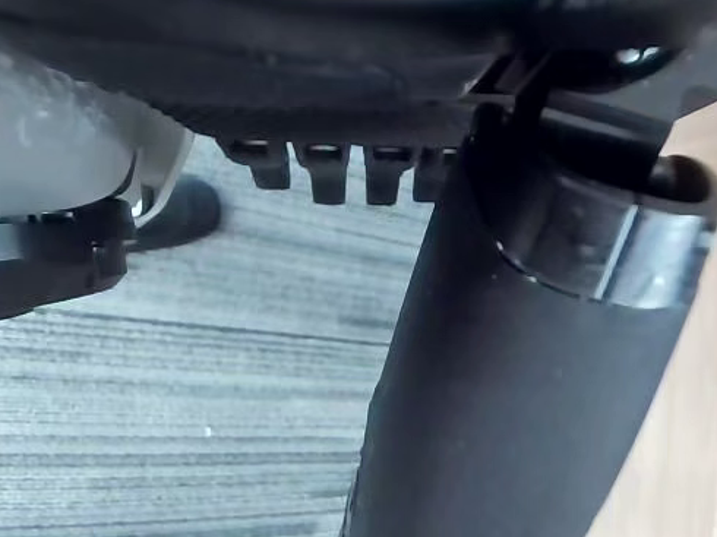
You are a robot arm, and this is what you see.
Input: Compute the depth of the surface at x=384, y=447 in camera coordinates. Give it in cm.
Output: approximately 6.0 cm
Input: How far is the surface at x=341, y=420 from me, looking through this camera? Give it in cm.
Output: approximately 48.5 cm
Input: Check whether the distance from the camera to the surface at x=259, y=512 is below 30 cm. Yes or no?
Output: no
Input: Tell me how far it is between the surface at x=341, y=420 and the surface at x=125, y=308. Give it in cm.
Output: approximately 24.4 cm
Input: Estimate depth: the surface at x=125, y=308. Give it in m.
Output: approximately 0.425 m
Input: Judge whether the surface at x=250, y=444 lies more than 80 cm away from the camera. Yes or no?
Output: no
